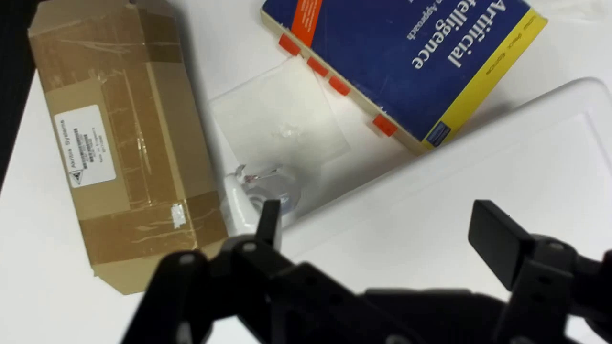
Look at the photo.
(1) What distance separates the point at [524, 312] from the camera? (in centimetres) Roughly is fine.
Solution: 8 centimetres
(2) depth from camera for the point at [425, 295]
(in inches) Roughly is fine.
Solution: 4 inches
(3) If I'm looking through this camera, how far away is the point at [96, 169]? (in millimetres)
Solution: 353 millimetres
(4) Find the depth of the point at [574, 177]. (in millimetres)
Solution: 300 millimetres
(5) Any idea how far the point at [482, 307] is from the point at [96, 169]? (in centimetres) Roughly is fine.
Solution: 37 centimetres
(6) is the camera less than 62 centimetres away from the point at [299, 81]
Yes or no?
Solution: yes
